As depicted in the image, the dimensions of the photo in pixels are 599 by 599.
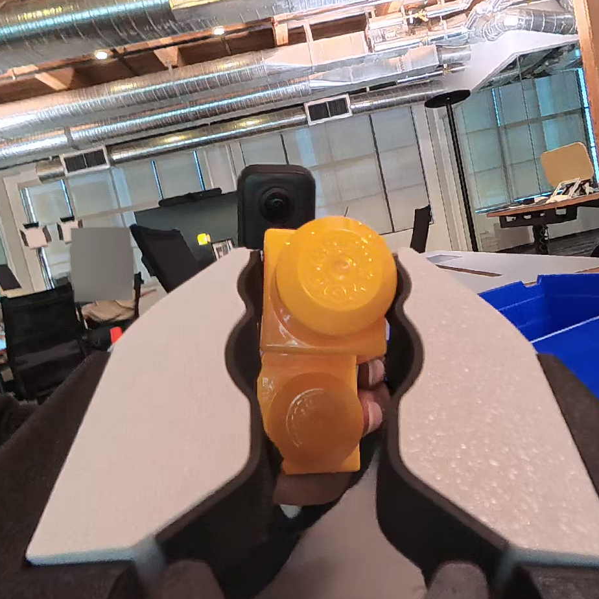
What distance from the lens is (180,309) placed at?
105 millimetres

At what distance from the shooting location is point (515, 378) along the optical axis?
8.6 centimetres

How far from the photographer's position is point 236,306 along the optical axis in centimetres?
10.6

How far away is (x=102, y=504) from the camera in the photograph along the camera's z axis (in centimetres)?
6.9

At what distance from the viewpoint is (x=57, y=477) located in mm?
73

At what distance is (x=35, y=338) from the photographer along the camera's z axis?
336.1 cm
